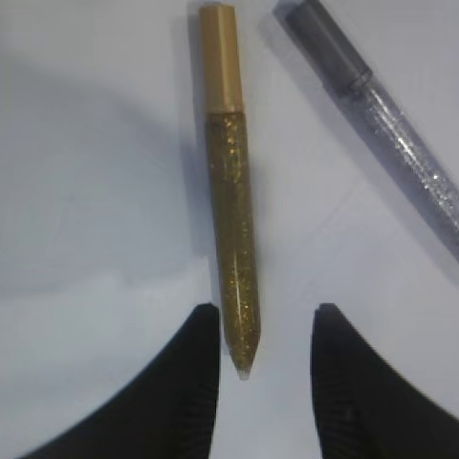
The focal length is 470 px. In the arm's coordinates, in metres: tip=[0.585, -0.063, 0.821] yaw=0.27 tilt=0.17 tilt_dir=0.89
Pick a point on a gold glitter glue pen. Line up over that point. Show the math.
Gold glitter glue pen: pixel (232, 192)
Going straight down, the gripper lands at: (247, 266)
Offset right in the image ≈ -0.005 m
Offset up in the image ≈ 0.026 m
Image right, in the arm's axes = (cos(yaw), sin(yaw)) = (cos(0.27), sin(0.27)) = (0.964, 0.267)
Image up, in the arm's axes = (-sin(yaw), cos(yaw)) = (-0.267, 0.964)
Move = offset right * image right + offset up * image up = -0.005 * (0.964, 0.267) + 0.026 * (-0.267, 0.964) = (-0.012, 0.024) m
Target = tip + move = (0.585, -0.063) + (-0.012, 0.024) = (0.573, -0.039) m
Distance to move = sqrt((-0.012)^2 + 0.024^2) = 0.027 m
Lined up to begin with (within 0.02 m)? 0.027 >= 0.02, so no
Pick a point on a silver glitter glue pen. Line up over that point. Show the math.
Silver glitter glue pen: pixel (402, 153)
Going straight down, the gripper lands at: (247, 266)
Offset right in the image ≈ 0.057 m
Offset up in the image ≈ 0.039 m
Image right, in the arm's axes = (cos(yaw), sin(yaw)) = (cos(0.27), sin(0.27)) = (0.964, 0.267)
Image up, in the arm's axes = (-sin(yaw), cos(yaw)) = (-0.267, 0.964)
Move = offset right * image right + offset up * image up = 0.057 * (0.964, 0.267) + 0.039 * (-0.267, 0.964) = (0.045, 0.053) m
Target = tip + move = (0.585, -0.063) + (0.045, 0.053) = (0.630, -0.010) m
Distance to move = sqrt(0.045^2 + 0.053^2) = 0.070 m
Lined up to begin with (within 0.02 m)? 0.070 >= 0.02, so no
